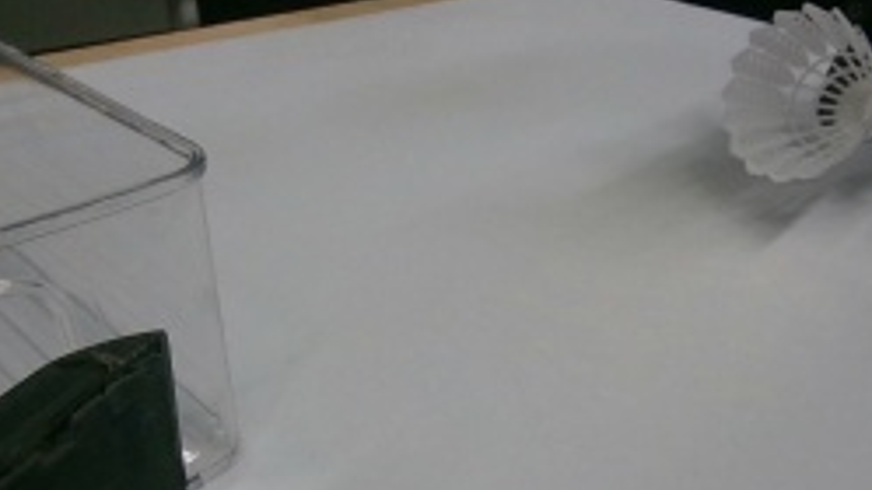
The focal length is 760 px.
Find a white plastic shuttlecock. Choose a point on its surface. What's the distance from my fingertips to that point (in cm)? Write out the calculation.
Where the fingertips would meet: pixel (551, 350), depth ≈ 11.2 cm
White plastic shuttlecock: pixel (810, 99), depth ≈ 29.5 cm
Ahead = object depth − fingertip depth = 29.5 − 11.2 = 18.3 cm
Right of the fingertips ≈ 11.8 cm
Down from the fingertips ≈ -9.4 cm
Straight-line distance = √(ahead² + right² + down²) = √(18.3² + 11.8² + (-9.4)²) = 23.7 cm
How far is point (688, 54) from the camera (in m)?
0.52
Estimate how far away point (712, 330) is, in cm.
25.2
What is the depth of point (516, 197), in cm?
32.2
